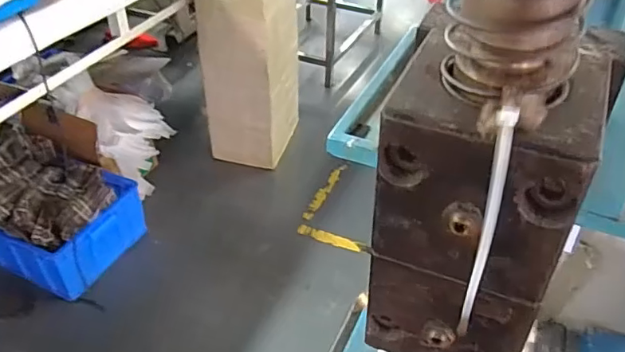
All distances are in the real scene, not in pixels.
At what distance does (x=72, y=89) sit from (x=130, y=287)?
72.4cm

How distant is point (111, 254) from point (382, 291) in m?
1.549

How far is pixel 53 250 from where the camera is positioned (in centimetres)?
145.5

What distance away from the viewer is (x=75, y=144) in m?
1.706

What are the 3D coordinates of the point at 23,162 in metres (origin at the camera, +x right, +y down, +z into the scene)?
(-0.820, -0.040, 1.528)

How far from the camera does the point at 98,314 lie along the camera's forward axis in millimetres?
1527

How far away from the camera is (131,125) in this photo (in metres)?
1.660

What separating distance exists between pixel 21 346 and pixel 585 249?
4.749ft

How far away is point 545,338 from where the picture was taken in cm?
147.9

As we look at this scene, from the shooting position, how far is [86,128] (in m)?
1.733

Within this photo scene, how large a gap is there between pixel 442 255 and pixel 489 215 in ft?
0.099

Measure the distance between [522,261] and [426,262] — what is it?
0.030m

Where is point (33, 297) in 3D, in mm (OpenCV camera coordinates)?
(-808, 351, 1562)

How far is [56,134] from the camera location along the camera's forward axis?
1.701 meters

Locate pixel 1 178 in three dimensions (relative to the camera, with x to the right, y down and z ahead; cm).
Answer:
(-85.5, 0.7, 148.4)

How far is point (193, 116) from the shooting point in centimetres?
221.3

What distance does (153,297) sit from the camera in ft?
5.128
